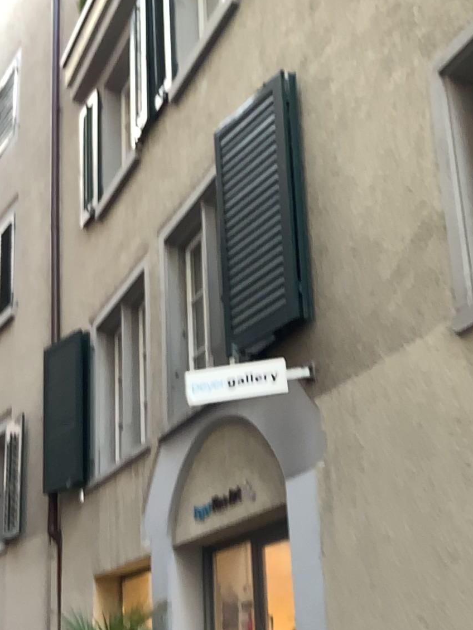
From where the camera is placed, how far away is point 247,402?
4.97m

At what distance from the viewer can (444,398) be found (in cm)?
377

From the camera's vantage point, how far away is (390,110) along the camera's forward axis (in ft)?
14.6

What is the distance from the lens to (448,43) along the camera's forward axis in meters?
3.99

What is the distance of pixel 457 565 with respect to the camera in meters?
3.54

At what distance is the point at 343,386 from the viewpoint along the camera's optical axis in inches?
179

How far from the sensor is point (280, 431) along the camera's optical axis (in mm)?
4885

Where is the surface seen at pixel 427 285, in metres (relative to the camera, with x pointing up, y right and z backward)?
(0.13, 0.85, -3.98)

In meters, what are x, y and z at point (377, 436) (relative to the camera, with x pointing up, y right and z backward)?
(-0.57, 0.66, -4.21)

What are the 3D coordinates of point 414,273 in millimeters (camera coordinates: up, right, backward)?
(191, 813, -4081)

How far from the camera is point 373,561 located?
13.5ft

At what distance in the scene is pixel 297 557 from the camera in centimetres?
474
